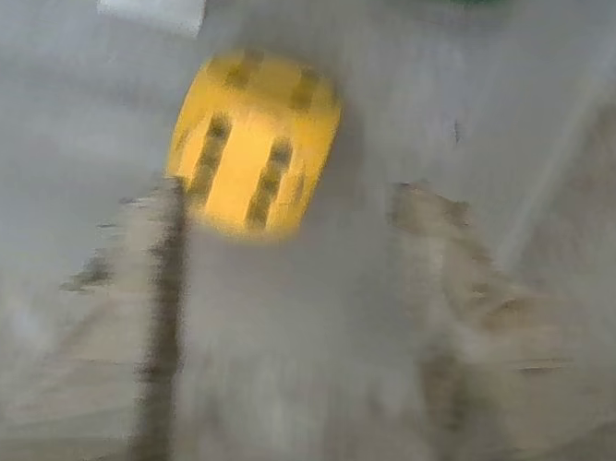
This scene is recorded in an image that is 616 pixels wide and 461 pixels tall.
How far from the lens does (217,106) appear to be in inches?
7.63

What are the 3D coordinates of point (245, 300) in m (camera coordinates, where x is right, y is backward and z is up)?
(-0.032, -0.296, -0.035)

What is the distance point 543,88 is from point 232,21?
119mm

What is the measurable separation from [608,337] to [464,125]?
0.391ft

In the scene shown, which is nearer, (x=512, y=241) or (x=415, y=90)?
(x=415, y=90)

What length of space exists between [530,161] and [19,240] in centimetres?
24.7

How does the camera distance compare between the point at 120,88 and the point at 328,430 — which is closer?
the point at 120,88

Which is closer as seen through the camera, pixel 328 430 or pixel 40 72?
pixel 40 72

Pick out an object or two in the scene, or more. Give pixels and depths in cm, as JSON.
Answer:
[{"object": "yellow die", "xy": [253, 140], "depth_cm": 19.6}]

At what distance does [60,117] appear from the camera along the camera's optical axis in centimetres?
26.0

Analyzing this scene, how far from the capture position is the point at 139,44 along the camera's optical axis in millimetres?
239

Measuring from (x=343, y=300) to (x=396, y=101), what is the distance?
0.099 meters

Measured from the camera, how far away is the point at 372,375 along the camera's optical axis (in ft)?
1.011

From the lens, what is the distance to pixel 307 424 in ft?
1.092

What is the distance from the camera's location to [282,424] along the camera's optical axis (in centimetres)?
33.6

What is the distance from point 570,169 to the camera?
0.794 ft

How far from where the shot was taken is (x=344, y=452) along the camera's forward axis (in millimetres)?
339

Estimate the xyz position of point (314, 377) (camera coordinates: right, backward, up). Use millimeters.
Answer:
(2, -315, -78)
